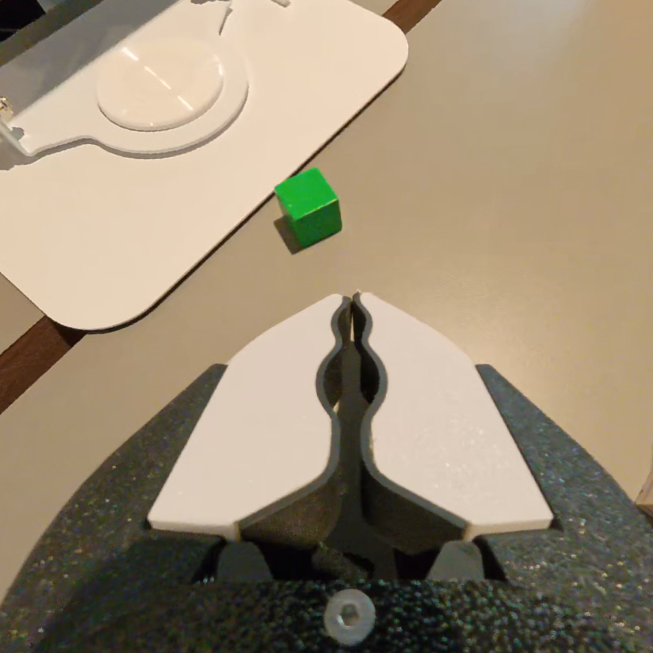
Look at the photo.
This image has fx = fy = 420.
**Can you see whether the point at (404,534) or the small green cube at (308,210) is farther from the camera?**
The small green cube at (308,210) sits farther back.

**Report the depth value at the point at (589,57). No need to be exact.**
22 cm or so.

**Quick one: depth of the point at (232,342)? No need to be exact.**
17 cm from the camera.

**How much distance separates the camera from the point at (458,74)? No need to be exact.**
22 cm, roughly.

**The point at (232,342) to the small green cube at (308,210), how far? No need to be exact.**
Around 6 cm, point to point.

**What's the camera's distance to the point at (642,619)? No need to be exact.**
That's 5 cm.

